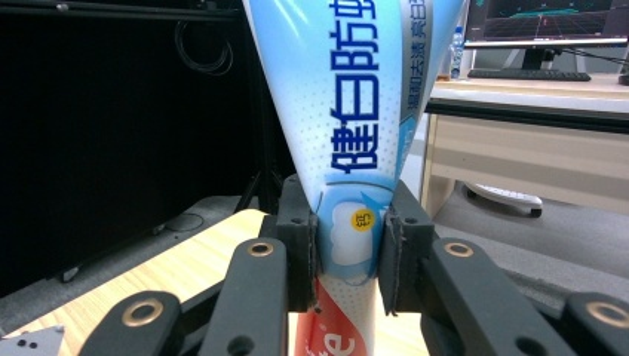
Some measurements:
**What's the length of the vector from pixel x=460, y=261 to pixel x=315, y=51 (mm)? Leave out the unit.**
54

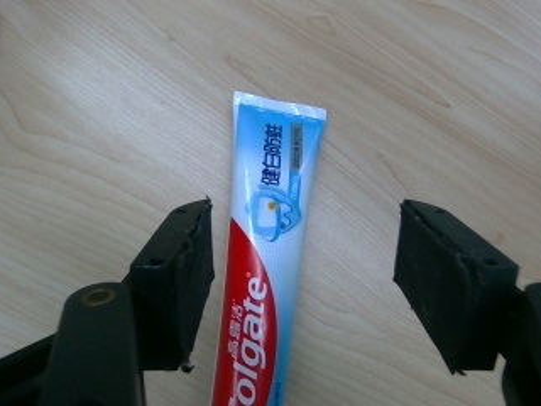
**What's the length of the vector from pixel x=66, y=164 to pixel x=379, y=185 (mm)? Leave out the unit.**
189

